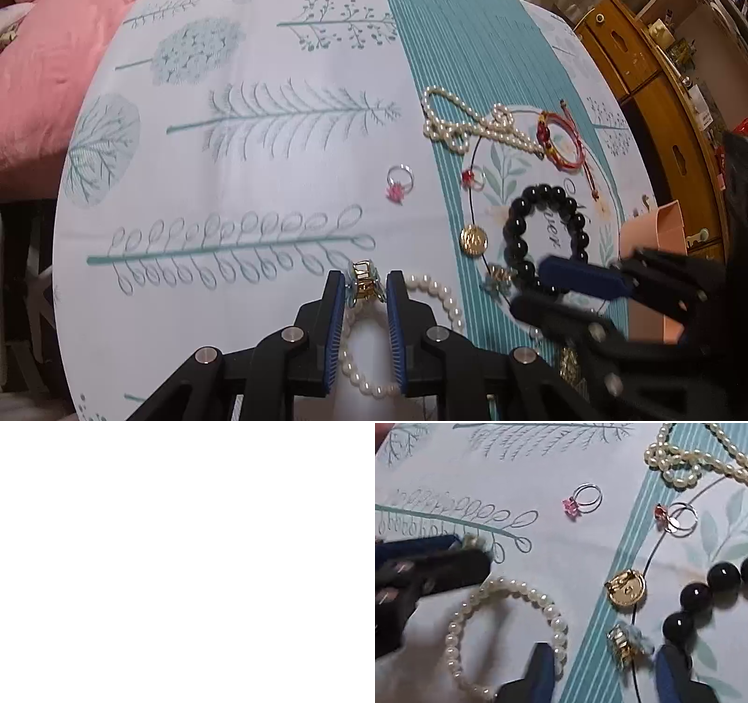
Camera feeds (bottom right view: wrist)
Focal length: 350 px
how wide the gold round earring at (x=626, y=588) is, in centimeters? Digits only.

2.0

